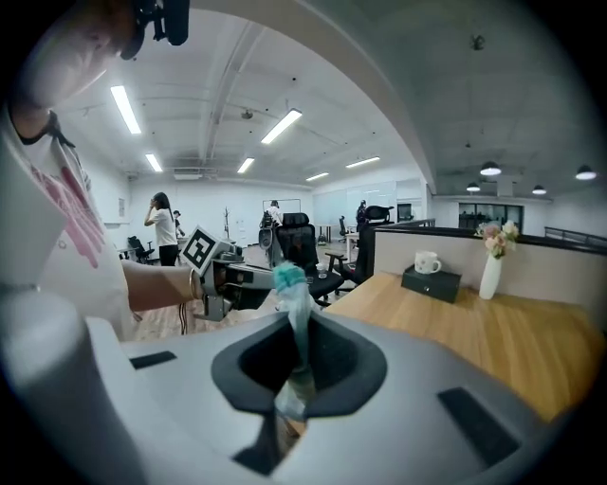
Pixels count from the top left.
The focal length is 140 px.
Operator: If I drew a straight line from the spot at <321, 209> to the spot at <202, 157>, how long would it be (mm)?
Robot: approx 4896 mm
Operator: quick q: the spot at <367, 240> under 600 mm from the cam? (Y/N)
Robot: N.
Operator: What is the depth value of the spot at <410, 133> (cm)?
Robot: That's 133.5 cm.
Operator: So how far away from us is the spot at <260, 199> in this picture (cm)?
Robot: About 553.2 cm.
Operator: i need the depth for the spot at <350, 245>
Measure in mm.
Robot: About 2471 mm from the camera.
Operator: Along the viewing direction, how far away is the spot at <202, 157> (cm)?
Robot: Estimated at 365.0 cm.
